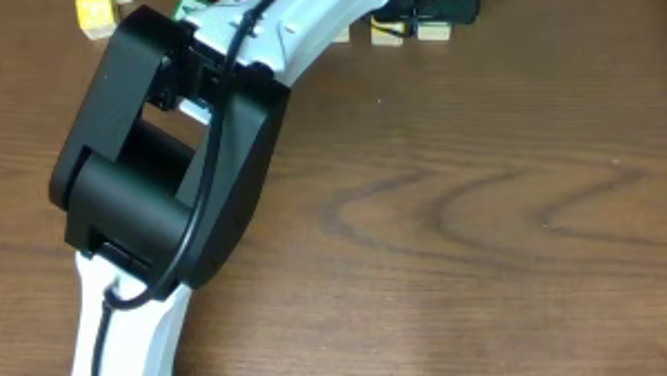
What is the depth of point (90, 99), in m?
0.507
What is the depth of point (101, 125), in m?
0.508
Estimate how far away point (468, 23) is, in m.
0.842
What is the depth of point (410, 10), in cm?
82.9
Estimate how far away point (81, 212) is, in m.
0.521
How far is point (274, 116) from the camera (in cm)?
49.3
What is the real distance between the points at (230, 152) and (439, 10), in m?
0.367
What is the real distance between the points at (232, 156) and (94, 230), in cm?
9.5
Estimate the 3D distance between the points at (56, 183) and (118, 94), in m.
0.061
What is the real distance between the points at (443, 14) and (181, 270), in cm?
37.8
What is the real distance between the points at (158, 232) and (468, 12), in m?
0.382
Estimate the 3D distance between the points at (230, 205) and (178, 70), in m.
0.078
